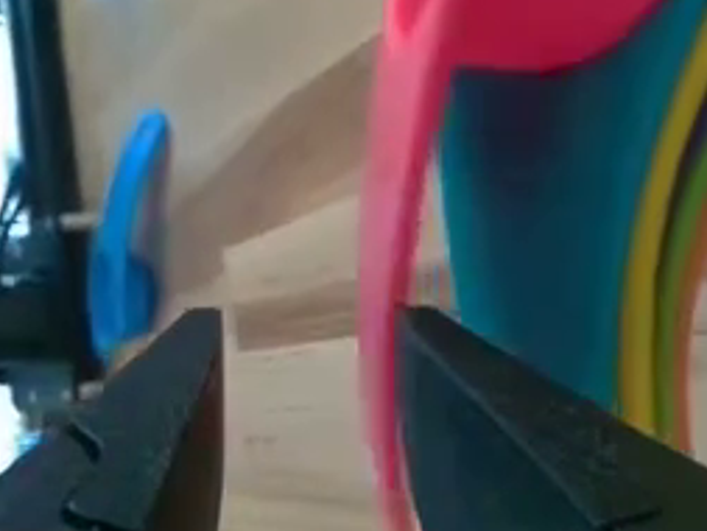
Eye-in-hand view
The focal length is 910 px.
Comparing the spot at <238, 183> with the spot at <124, 496>, the object at greater depth is the spot at <238, 183>.
Comparing the spot at <683, 29> with the spot at <152, 107>, the object at greater depth is the spot at <152, 107>.
Straight-line distance, the spot at <60, 188> to the spot at <470, 440>: 21.3 inches.
The distance from the spot at <286, 370> to the spot at <683, 29> is 10.0 inches.
Looking at the spot at <60, 188> and the spot at <470, 440>, the one further back is the spot at <60, 188>.
